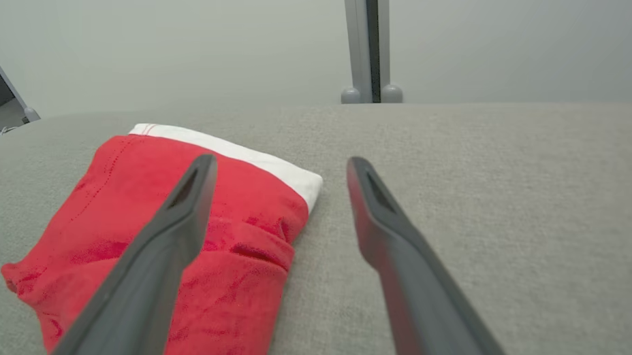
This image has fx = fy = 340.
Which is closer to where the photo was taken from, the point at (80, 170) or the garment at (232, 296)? garment at (232, 296)
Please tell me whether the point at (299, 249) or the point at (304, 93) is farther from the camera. point at (304, 93)
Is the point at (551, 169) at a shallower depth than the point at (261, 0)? yes
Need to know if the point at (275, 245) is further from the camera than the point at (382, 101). no
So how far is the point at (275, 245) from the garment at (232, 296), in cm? 3.5
